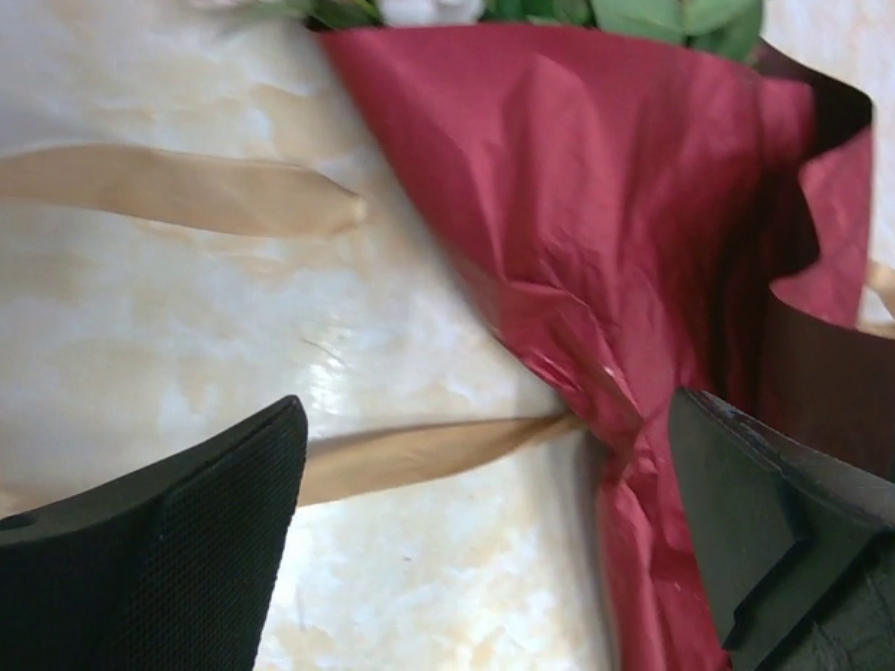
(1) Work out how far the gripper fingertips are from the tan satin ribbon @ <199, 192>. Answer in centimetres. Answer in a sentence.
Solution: The Euclidean distance from the gripper fingertips to the tan satin ribbon @ <199, 192> is 13.2 cm.
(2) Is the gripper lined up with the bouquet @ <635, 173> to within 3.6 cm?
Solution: no
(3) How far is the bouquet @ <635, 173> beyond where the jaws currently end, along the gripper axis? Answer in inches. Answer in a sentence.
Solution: The remaining forward travel before the fingers are even with the bouquet @ <635, 173> is 5.1 in.
